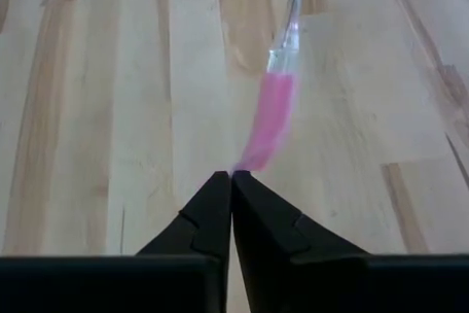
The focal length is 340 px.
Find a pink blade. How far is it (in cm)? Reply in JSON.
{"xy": [275, 98], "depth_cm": 23.9}
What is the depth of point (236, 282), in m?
0.19
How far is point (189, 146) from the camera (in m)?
0.23
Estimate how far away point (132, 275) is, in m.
0.04
